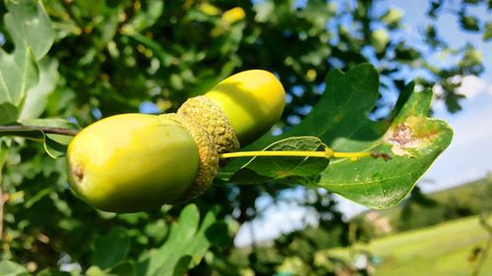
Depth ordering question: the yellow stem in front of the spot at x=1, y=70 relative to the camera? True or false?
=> True
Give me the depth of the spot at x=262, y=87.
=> Approx. 0.201 m
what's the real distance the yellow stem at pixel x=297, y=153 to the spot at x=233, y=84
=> Approx. 0.027 m
